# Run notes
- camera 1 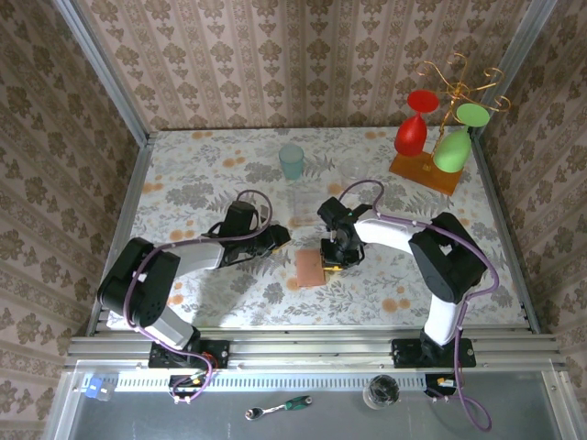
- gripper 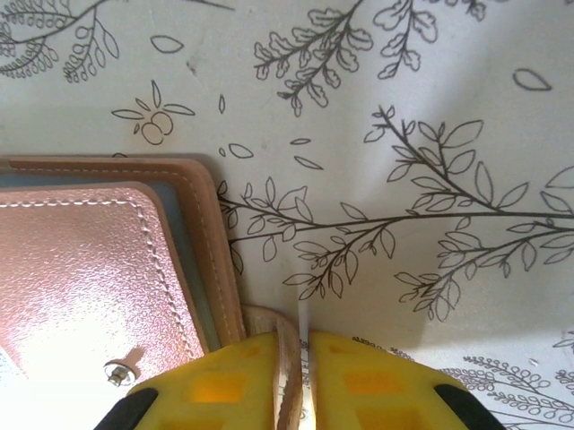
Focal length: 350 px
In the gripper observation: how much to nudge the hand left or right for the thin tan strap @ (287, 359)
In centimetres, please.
Left by 0.2 cm.
